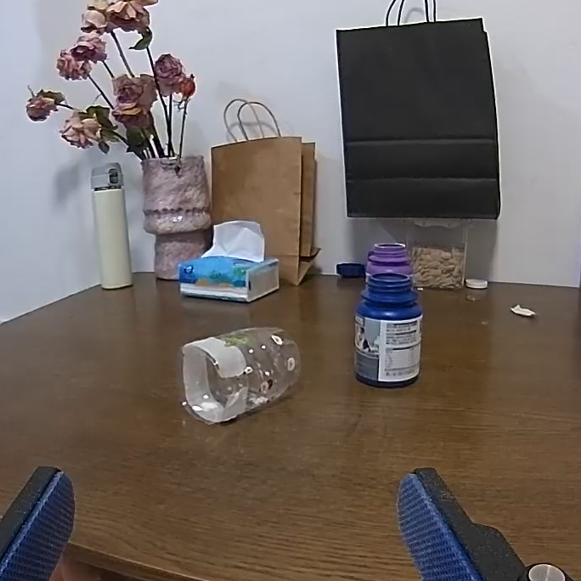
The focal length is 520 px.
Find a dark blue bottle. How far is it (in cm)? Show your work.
Pixel: (389, 330)
Opposite edges: (386, 386), (390, 273)
Size in pixels = √((390 − 386)² + (386 − 273)²) = 113 px
Actual size ≈ 10.2 cm
Distance = focal length × actual size ÷ size in pixels = 520 × 10.2 ÷ 113 = 46.9 cm
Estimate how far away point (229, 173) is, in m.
0.96
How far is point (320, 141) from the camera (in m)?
0.93
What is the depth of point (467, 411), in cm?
41.0
